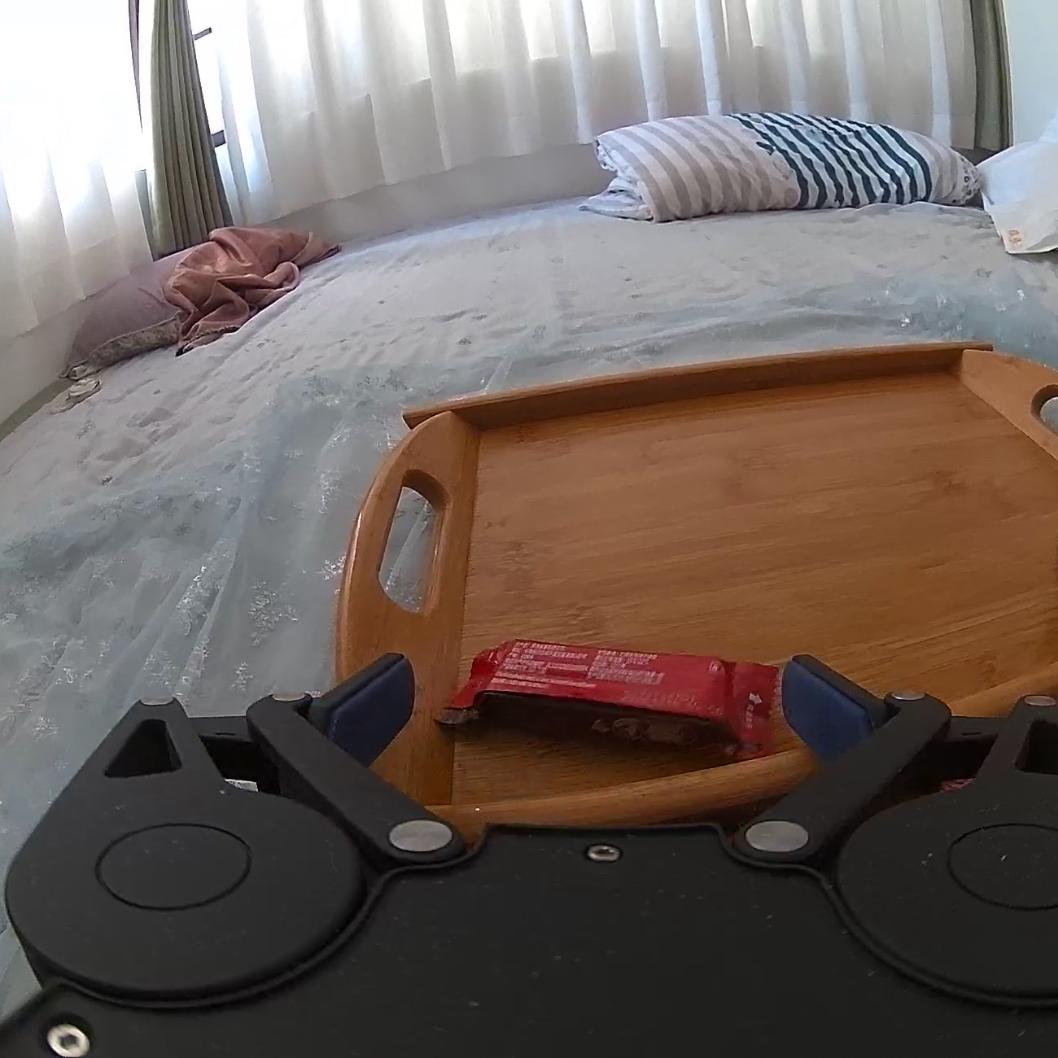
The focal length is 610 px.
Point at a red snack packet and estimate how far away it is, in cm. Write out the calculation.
Position in the image: (545, 688)
Edges: (604, 736), (613, 649)
Apparent span = sqrt((613 - 604)**2 + (736 - 649)**2) = 87 px
True span ~ 2.5 cm
Depth = focal length * true span / apparent span = 610 * 2.5 / 87 = 17.5 cm
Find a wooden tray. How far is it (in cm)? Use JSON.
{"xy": [861, 509], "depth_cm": 23.8}
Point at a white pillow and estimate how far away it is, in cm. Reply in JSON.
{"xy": [1051, 192], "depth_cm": 73.1}
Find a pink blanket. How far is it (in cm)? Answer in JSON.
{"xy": [238, 262], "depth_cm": 99.5}
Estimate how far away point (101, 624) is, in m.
0.225
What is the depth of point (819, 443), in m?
0.284
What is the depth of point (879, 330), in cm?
42.7
